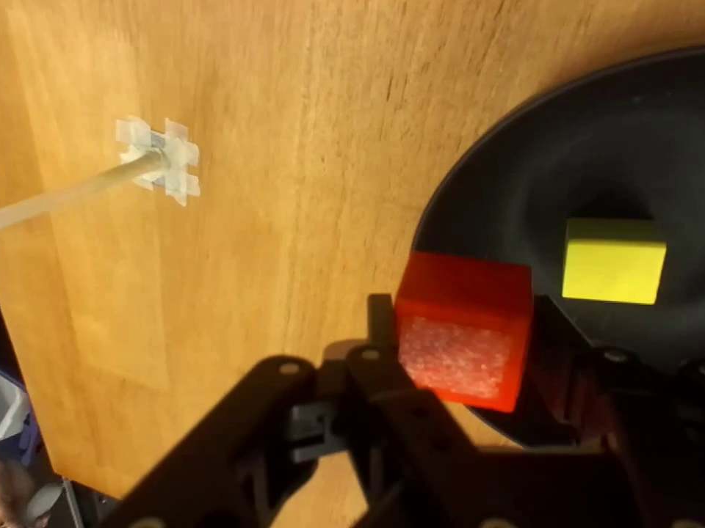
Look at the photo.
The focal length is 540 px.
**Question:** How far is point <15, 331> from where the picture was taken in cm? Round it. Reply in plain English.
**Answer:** Point <15, 331> lies at roughly 43 centimeters from the camera.

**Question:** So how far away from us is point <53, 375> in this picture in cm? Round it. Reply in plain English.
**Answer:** The z-distance from the camera to point <53, 375> is 45 centimeters.

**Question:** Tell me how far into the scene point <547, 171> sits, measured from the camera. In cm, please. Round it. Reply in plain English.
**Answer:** From the lens, point <547, 171> is about 22 centimeters away.

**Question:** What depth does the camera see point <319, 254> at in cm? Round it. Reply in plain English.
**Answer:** The camera sees point <319, 254> at a depth of 29 centimeters.

